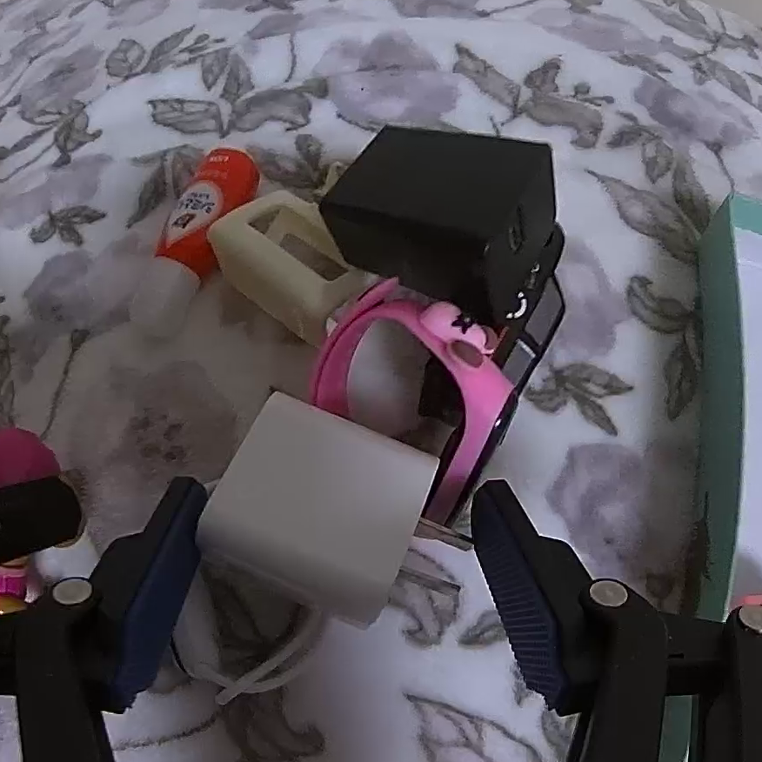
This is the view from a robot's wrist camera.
* **the white charger cube at <317, 504> width (real):** 4.0 cm
* **closest to lens, the white charger cube at <317, 504> or the orange glue stick at <225, 178>:** The white charger cube
* **the pink watch at <462, 347> z distance from camera:** 11.8 cm
